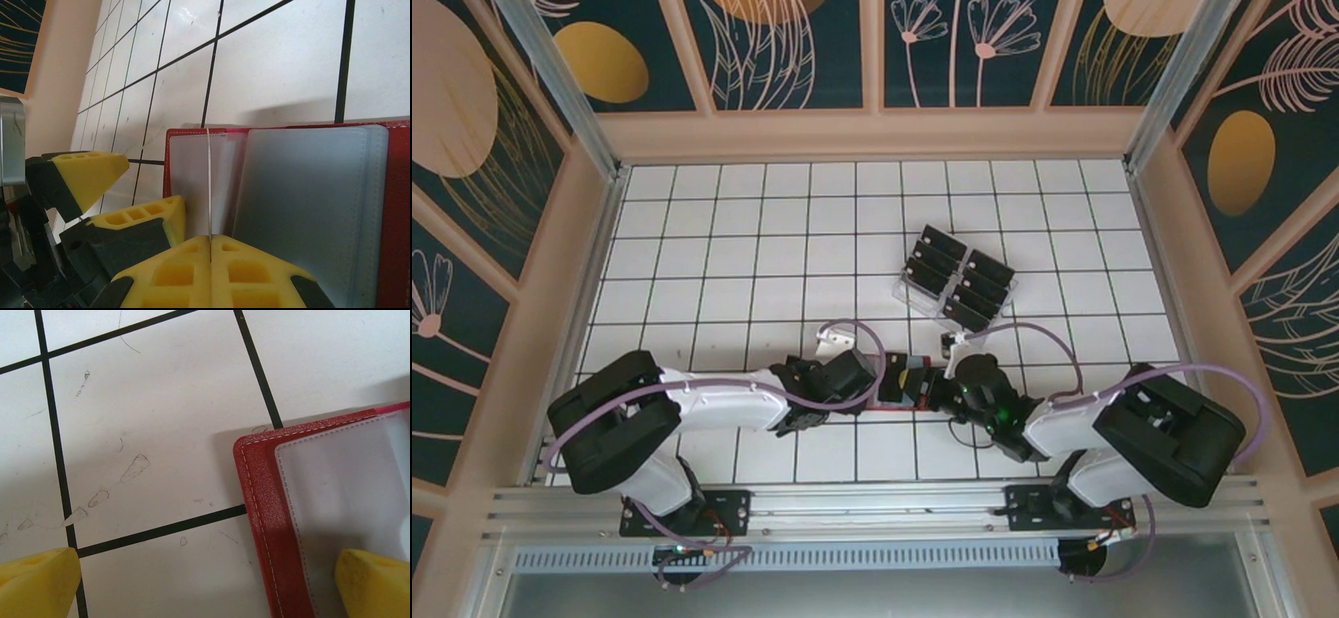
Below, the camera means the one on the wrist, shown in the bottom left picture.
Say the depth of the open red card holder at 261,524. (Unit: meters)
The open red card holder at 261,524 has a depth from the camera of 0.097 m.

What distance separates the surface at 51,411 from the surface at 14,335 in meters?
In the real scene, the surface at 51,411 and the surface at 14,335 are separated by 0.051 m, point to point.

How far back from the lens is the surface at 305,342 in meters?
Looking through the camera, the surface at 305,342 is about 0.119 m away.

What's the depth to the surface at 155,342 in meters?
The surface at 155,342 sits 0.127 m from the camera.

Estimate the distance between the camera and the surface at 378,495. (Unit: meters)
In camera coordinates, the surface at 378,495 has a depth of 0.097 m.

